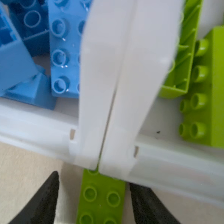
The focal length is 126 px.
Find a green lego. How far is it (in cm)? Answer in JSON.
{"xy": [102, 196], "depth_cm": 8.8}
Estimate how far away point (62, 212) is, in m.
0.100
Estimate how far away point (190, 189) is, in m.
0.062
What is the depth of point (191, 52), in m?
0.078
